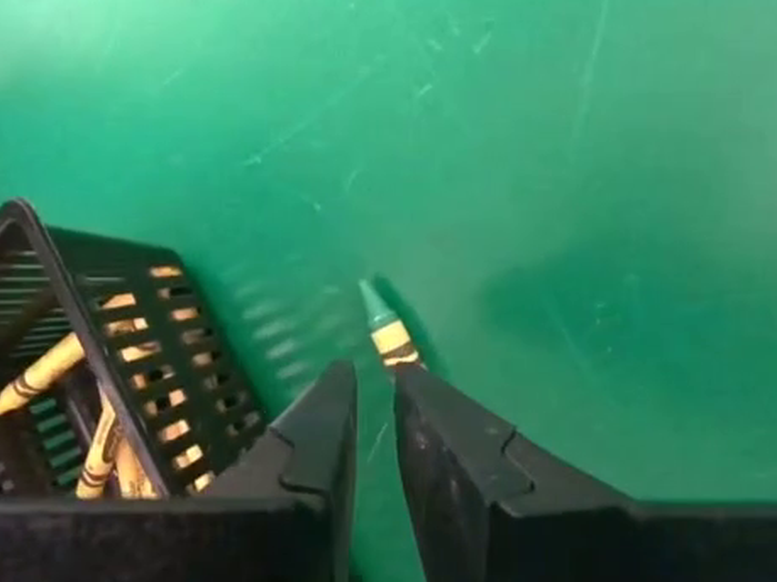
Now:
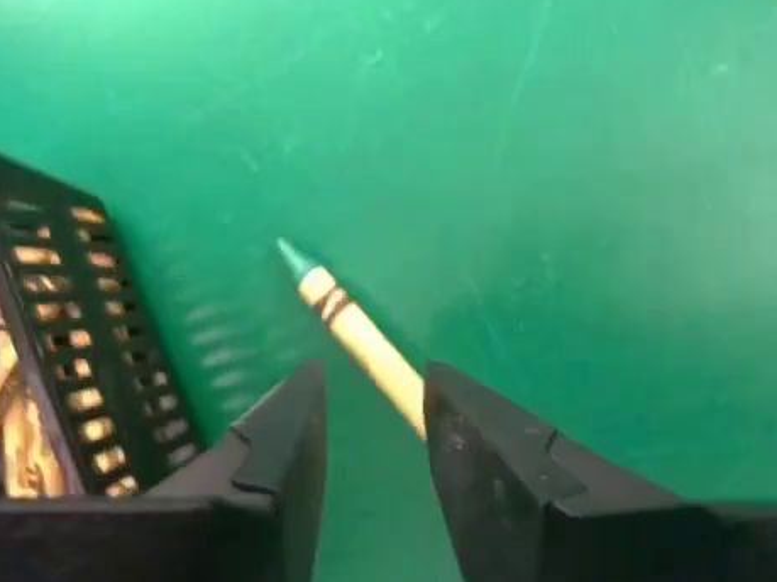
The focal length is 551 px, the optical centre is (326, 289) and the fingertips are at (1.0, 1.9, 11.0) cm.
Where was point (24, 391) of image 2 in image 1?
[124, 430]
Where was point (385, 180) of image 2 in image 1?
[447, 210]
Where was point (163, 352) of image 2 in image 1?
[251, 392]
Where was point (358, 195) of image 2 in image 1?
[421, 227]
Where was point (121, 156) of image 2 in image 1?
[189, 207]
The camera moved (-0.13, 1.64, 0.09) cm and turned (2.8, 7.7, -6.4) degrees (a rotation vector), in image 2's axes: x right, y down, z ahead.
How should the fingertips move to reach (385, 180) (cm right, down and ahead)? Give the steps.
Same point in image 1: (447, 210)
Lens distortion: small
Corrected for the turn = (447, 210) rotated by (-2.8, -7.7, 6.4) degrees = (377, 248)
Disparity in y = 248 - 180 = 68 px
Pixels from centre = 248 - 289 = -41 px
Depth = (focal length × move down - pixels from centre × move ahead) / disparity = (551 × 1.64 - (-41) × 0.09) / 68 = (903.64 - (-3.69)) / 68 = 907.33 / 68 = 13.3 cm
Right of the camera = (x - centre x) × depth / focal length = (385 - 326) × 13.3 / 551 = 1.4 cm
Down from the camera = (y - centre y) × depth / focal length = (180 - 289) × 13.3 / 551 = -2.6 cm
Offset = (right, down, depth) - fingertips = (1.4, -2.6, 13.3) - (1.0, 1.9, 11.0) = (0.4, -4.5, 2.3) cm
Is that point where the fingertips would close? no
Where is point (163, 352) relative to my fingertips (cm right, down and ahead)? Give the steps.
Same point in image 1: (251, 392)
Lens distortion: small
Corrected for the turn = (251, 392) rotated by (-2.8, -7.7, 6.4) degrees = (159, 410)
Disparity in y = 410 - 352 = 58 px
Pixels from centre = 410 - 289 = 121 px
Depth = (focal length × move down - pixels from centre × move ahead) / disparity = (551 × 1.64 - 121 × 0.09) / 58 = (903.64 - 10.89) / 58 = 892.75 / 58 = 15.4 cm
Right of the camera = (x - centre x) × depth / focal length = (163 - 326) × 15.4 / 551 = -4.6 cm
Down from the camera = (y - centre y) × depth / focal length = (352 - 289) × 15.4 / 551 = 1.8 cm
Offset = (right, down, depth) - fingertips = (-4.6, 1.8, 15.4) - (1.0, 1.9, 11.0) = (-5.6, -0.1, 4.4) cm
Is that point where the fingertips would close? no
